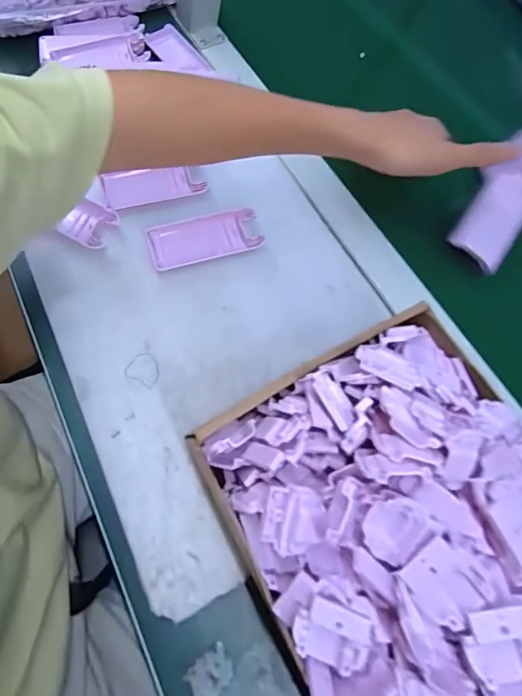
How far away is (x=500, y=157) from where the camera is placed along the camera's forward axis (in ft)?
1.333

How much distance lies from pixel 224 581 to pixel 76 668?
218 mm

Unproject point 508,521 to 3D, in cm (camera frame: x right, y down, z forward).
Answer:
(12.3, 8.0, 33.4)

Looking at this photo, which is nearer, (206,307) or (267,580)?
(267,580)

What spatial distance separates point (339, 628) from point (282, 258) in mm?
259

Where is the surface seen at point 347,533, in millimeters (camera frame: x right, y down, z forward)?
(40, 94, 329)

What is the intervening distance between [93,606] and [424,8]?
97.3 cm

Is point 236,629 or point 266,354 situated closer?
point 236,629

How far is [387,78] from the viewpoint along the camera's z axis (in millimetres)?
687

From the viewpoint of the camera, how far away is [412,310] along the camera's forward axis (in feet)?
1.252

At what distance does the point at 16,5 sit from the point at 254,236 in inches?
14.47

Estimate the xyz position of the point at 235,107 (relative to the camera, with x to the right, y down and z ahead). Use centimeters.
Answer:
(-1.6, -16.4, 29.8)

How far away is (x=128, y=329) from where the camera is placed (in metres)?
0.405

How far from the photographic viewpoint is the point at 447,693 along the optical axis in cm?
33.3

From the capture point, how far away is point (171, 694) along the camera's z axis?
37.4 centimetres

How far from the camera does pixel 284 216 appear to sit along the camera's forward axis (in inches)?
17.99

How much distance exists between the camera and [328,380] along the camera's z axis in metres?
0.348

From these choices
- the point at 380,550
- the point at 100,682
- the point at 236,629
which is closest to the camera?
the point at 380,550

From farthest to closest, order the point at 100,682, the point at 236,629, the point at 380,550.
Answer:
the point at 100,682 → the point at 236,629 → the point at 380,550

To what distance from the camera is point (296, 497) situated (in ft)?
1.052

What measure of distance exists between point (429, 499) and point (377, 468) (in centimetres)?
3.2

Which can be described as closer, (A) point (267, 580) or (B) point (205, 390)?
(A) point (267, 580)

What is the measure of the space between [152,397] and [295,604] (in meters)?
0.158
